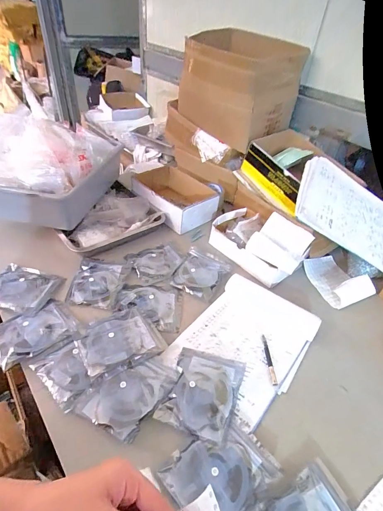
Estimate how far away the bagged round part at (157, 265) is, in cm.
75.5
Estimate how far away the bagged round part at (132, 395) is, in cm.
50.0
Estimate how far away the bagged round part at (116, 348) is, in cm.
56.9
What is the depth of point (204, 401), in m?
0.512
